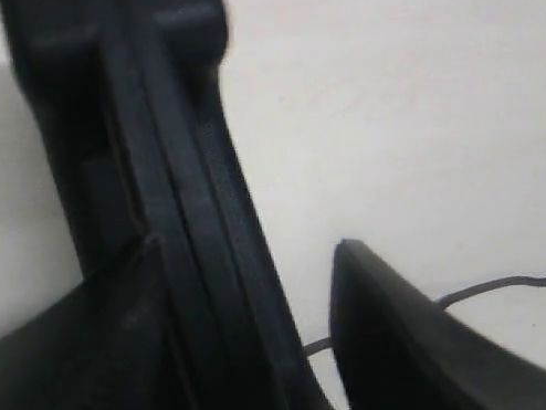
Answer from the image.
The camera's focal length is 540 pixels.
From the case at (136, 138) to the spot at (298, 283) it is 28 centimetres.
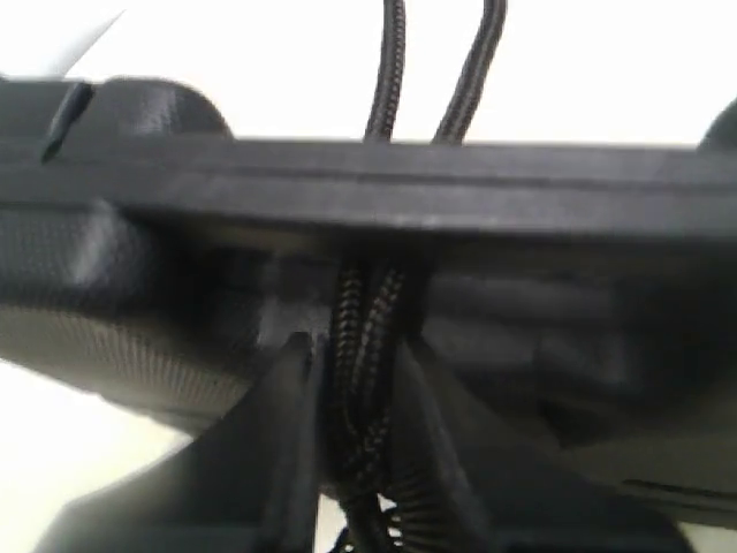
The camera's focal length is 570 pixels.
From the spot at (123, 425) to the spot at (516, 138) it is 30 centimetres.
